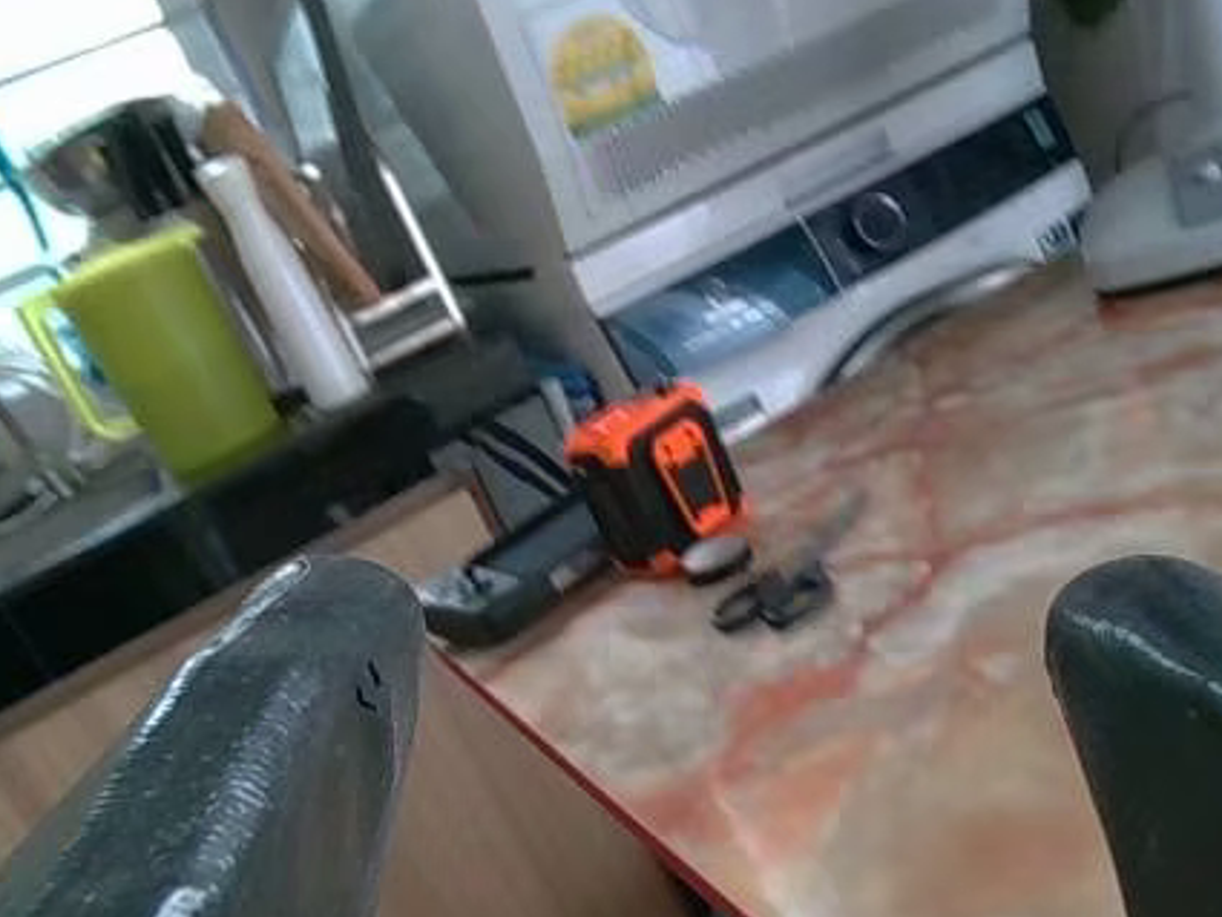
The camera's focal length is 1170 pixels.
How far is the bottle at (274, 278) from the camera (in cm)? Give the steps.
Actual span ≈ 22.8 cm
Endpoints: (204, 162), (348, 402)
Apparent span = √((348 − 204)² + (402 − 162)²) = 280 px
Distance = focal length × actual span / apparent span = 1170 × 22.8 / 280 = 95.3 cm
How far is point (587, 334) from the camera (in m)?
1.028
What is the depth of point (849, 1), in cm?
101.9
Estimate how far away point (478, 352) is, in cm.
107.1
